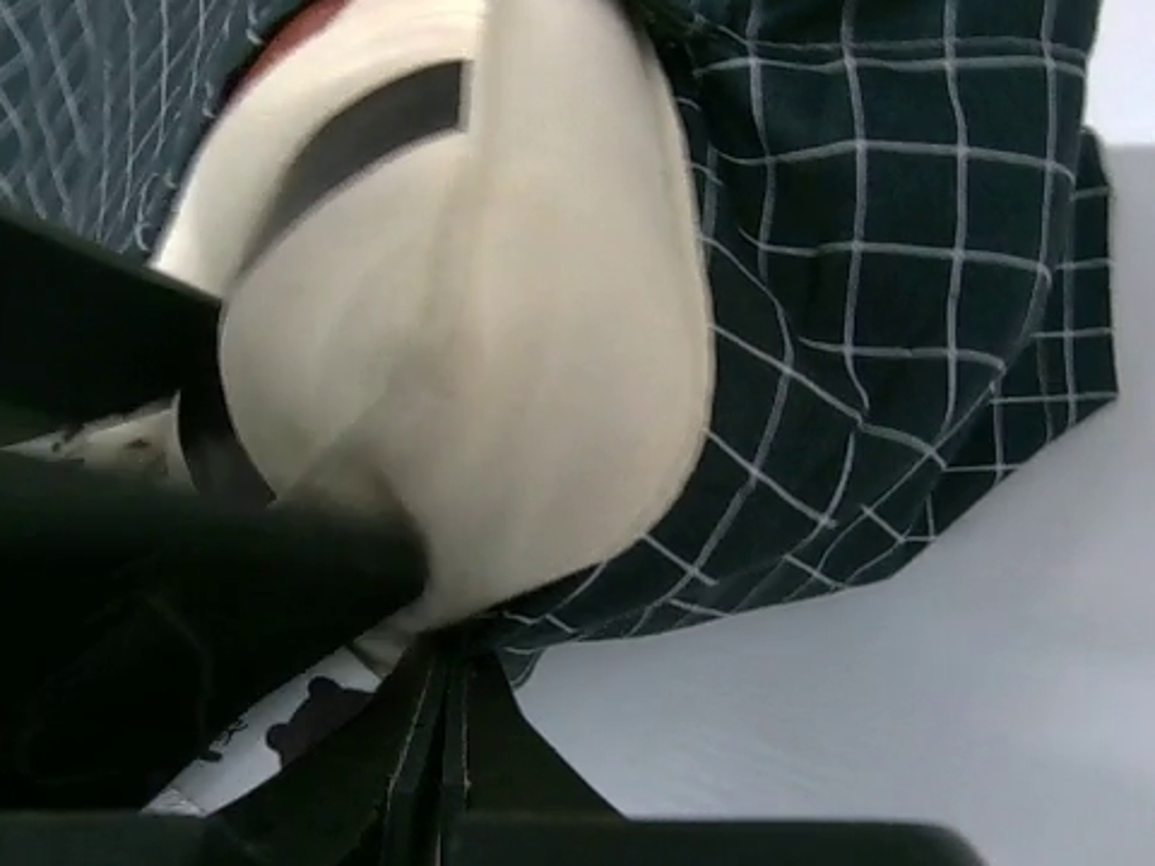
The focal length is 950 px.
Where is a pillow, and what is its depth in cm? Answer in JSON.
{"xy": [494, 301], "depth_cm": 11.8}
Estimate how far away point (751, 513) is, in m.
0.159
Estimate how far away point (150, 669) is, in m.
0.107
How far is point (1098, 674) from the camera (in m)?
0.220
